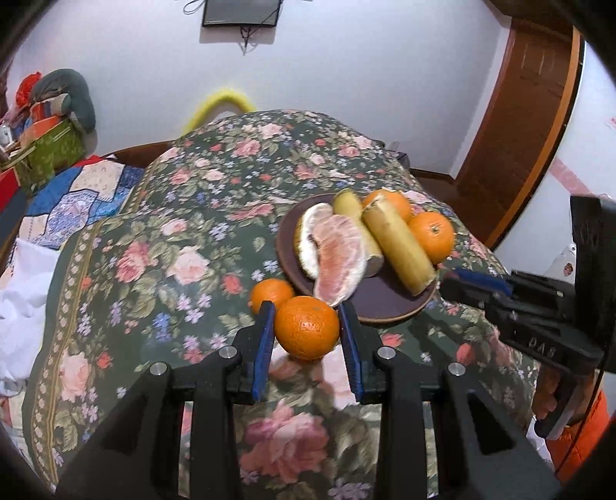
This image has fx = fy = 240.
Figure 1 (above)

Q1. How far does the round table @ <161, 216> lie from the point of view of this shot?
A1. roughly 0.265 m

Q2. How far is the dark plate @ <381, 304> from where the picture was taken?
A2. roughly 0.222 m

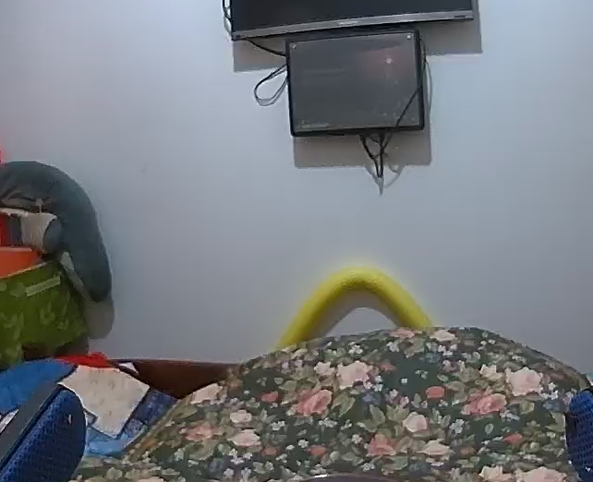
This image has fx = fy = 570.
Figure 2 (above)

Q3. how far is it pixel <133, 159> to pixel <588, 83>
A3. roughly 1.483 m

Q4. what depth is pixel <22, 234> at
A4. roughly 1.803 m

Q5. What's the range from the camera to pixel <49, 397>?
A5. roughly 0.106 m

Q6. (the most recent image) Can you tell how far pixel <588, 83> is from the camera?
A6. roughly 1.483 m

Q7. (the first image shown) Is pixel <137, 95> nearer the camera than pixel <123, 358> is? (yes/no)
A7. no

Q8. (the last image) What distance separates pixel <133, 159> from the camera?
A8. roughly 1.885 m

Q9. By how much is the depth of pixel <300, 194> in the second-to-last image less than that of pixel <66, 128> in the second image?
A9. 1.527 m

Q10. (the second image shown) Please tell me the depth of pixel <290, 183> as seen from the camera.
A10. roughly 1.765 m

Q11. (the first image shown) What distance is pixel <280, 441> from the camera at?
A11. roughly 0.120 m

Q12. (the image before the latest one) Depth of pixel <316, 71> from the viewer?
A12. roughly 1.128 m

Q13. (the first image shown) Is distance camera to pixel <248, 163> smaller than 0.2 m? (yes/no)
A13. no

